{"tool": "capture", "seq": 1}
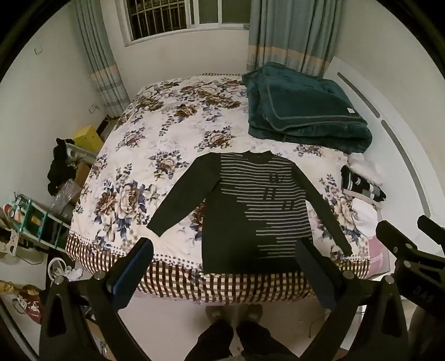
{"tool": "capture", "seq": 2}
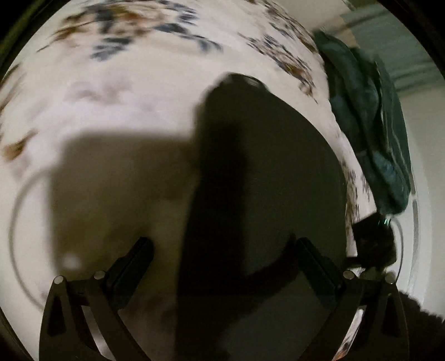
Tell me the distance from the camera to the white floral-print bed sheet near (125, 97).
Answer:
79 mm.
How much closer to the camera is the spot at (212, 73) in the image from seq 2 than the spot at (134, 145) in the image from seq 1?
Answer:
793 mm.
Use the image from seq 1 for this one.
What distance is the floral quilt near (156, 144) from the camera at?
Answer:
914 mm.
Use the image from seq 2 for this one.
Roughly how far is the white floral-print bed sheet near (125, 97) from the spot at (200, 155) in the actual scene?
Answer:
62 mm.
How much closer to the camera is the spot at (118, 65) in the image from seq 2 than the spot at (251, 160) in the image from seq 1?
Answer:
784 mm.
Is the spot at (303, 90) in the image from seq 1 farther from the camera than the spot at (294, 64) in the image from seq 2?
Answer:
Yep.
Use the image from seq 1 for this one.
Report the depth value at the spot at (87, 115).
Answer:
1374 mm.
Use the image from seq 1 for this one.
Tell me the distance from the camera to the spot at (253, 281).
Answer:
572 mm.
